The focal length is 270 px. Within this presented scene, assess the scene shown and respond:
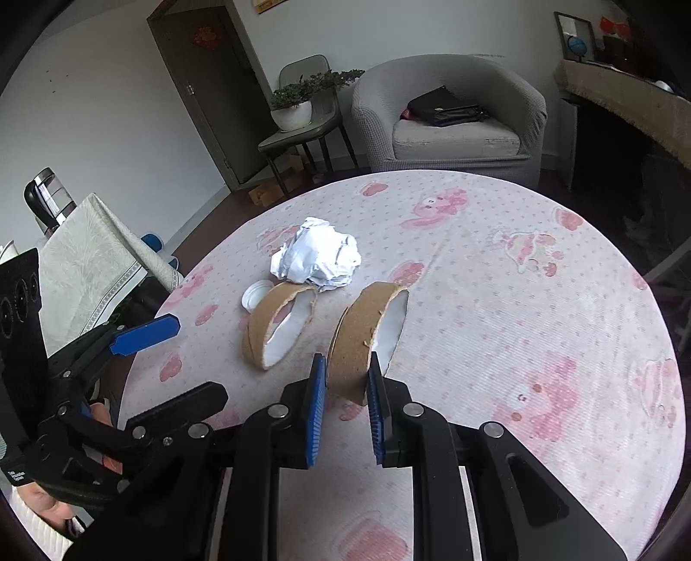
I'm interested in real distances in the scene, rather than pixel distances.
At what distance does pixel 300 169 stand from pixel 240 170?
3.064ft

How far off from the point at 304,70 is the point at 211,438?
1.678 metres

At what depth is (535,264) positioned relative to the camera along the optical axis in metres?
0.156

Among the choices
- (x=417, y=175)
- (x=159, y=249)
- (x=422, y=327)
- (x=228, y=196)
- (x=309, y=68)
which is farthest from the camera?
(x=228, y=196)

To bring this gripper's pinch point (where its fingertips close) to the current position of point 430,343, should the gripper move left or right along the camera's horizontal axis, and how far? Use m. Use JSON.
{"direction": "right", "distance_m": 0.049}

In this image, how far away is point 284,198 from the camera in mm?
1609

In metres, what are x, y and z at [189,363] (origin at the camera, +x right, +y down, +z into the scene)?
(-0.132, 0.062, 0.192)

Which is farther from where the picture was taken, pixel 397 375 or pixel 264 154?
pixel 264 154

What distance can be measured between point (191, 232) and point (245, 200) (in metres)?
0.529

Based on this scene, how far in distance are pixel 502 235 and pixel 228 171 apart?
8.099 feet

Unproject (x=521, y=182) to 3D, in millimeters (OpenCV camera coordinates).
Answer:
(665, -408, 777)

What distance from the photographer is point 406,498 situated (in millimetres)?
94

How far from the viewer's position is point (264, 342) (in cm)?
15.0

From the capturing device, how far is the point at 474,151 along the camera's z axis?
0.742 m

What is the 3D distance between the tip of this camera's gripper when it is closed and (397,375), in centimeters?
3.2

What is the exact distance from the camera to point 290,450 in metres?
0.065

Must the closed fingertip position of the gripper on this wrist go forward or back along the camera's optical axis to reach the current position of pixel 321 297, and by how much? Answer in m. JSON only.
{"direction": "forward", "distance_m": 0.068}

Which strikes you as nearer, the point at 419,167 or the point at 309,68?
the point at 419,167

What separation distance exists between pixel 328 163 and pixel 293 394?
50.58 inches

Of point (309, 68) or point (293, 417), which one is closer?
point (293, 417)

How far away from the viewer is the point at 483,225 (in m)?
0.199

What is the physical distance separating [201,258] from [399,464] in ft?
5.572

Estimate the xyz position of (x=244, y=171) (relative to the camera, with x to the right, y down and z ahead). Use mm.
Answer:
(-951, -1137, 2218)

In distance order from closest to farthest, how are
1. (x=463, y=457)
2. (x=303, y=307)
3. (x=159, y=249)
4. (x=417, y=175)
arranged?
(x=463, y=457)
(x=303, y=307)
(x=417, y=175)
(x=159, y=249)

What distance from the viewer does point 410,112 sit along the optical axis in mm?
1010

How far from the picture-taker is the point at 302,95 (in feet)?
3.323

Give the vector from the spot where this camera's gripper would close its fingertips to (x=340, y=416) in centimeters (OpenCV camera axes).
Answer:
(-0.3, 3.2, 0.4)
